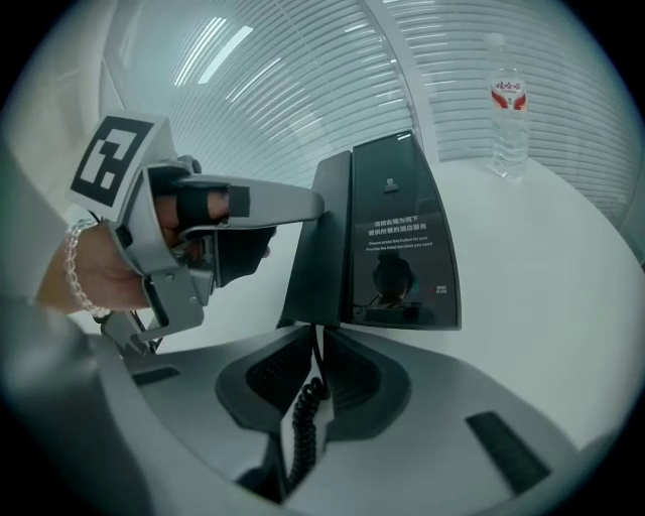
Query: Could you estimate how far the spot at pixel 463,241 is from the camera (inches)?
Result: 6.4 in, roughly.
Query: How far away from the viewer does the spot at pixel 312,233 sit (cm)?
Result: Roughly 13.6 cm from the viewpoint.
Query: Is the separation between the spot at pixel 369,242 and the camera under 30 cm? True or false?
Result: True.
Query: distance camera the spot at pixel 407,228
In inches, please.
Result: Somewhere near 3.9 in.
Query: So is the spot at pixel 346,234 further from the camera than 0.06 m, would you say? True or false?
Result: True.
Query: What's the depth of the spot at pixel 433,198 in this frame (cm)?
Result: It's roughly 9.5 cm from the lens.
